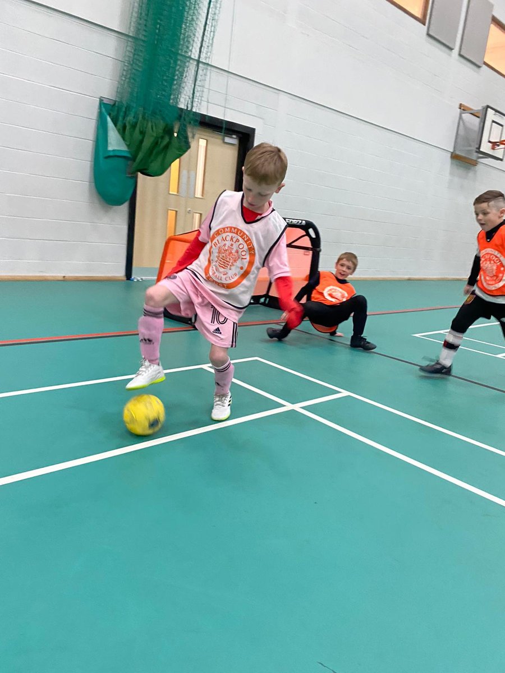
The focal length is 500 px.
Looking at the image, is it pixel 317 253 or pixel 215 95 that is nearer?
pixel 317 253

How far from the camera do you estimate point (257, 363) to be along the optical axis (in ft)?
12.0

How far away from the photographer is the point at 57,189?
18.8 ft

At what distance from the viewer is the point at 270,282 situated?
5.84 meters

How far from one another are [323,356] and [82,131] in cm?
400

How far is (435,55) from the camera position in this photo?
10.0 meters

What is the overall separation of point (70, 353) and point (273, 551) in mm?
2276

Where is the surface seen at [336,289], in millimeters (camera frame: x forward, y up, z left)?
(4461, 421, -760)

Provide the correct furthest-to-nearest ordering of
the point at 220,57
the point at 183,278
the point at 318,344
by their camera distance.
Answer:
the point at 220,57, the point at 318,344, the point at 183,278

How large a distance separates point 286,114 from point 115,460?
23.4ft

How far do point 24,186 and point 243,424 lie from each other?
4.40 metres

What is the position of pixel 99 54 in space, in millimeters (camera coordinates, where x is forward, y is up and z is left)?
(5711, 3253, 1761)

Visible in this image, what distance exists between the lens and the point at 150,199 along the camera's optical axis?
264 inches

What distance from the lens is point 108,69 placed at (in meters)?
5.79

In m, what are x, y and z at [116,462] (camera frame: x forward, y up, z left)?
(2.03, -0.52, 0.56)

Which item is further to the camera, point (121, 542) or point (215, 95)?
point (215, 95)

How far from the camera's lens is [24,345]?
339cm

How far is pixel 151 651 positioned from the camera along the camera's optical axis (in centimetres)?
119

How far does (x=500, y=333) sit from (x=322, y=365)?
3.51m

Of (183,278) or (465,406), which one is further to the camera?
(465,406)

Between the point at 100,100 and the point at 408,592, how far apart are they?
5.97 metres

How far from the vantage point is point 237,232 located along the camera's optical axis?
7.98 ft

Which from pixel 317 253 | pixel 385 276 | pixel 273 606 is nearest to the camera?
pixel 273 606
